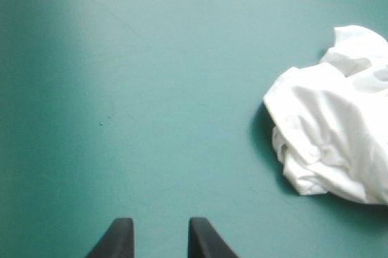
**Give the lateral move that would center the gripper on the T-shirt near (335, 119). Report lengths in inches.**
7.0 in right

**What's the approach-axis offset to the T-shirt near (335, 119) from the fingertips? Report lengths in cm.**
24.0 cm

